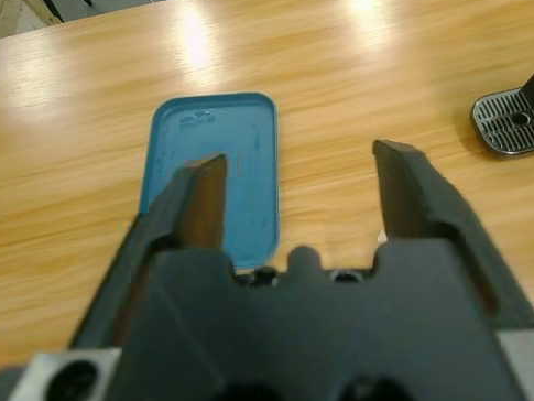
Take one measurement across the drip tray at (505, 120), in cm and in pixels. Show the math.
Real size: about 8.2 cm
Opposite edges: (491, 95), (524, 153)
Size in pixels = sqrt((524 - 491)^2 + (153 - 95)^2) = 67 px
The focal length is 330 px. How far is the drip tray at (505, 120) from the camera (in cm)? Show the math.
Depth = focal length * real size / size in pixels = 330 * 8.2 / 67 = 40.4 cm
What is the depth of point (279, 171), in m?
0.415
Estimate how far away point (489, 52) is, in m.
0.458
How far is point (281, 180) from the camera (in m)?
0.410
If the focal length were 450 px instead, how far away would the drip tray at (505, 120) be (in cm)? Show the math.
Depth = focal length * real size / size in pixels = 450 * 8.2 / 67 = 55.1 cm
